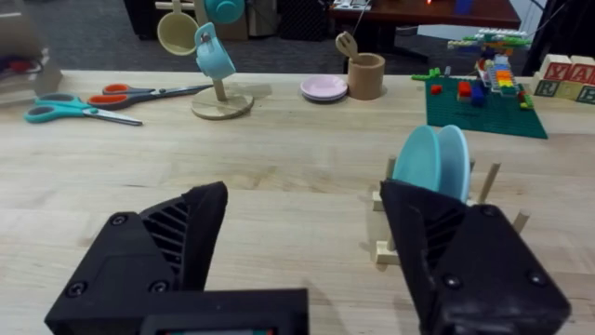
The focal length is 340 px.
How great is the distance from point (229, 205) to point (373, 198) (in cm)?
16.2

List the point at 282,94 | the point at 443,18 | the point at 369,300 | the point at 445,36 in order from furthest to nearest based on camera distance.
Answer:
the point at 445,36 > the point at 443,18 > the point at 282,94 > the point at 369,300

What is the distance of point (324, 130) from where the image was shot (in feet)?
1.637

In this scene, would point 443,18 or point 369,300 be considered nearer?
point 369,300

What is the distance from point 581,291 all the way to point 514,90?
25.9 centimetres

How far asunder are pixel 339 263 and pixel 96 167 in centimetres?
34.0

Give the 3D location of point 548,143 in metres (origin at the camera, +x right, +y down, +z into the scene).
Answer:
(0.338, -0.026, 0.465)

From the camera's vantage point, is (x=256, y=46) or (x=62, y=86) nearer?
(x=62, y=86)

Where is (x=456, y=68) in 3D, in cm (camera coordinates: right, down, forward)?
(114.1, -69.3, 249.6)

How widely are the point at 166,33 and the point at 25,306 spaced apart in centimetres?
34.7

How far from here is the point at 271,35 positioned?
10.676 ft

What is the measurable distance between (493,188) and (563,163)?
0.117 m

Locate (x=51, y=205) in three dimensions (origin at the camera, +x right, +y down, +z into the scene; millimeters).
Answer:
(-291, 49, 395)

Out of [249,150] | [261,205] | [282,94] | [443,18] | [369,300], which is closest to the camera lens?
[369,300]

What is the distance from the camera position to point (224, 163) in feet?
1.465

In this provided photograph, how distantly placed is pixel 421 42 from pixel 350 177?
2824 millimetres

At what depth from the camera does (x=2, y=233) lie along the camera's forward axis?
364 mm

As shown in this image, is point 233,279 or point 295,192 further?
point 295,192

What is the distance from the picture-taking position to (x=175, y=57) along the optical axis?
294.6 cm

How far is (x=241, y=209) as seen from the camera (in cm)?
38.4

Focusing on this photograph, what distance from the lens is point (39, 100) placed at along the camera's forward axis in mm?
568

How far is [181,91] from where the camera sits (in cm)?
58.9

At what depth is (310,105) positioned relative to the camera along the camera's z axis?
0.553 meters
